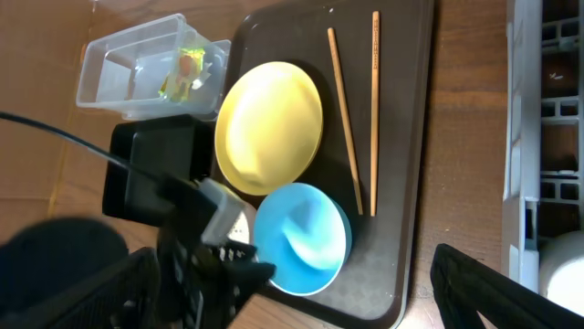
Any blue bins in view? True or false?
false
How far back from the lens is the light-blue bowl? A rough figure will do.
approx. 35 centimeters
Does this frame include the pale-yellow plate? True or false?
true
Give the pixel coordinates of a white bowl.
(560, 265)
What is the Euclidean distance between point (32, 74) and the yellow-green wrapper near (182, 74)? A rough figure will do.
approx. 63 centimeters
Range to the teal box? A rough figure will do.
not in the image
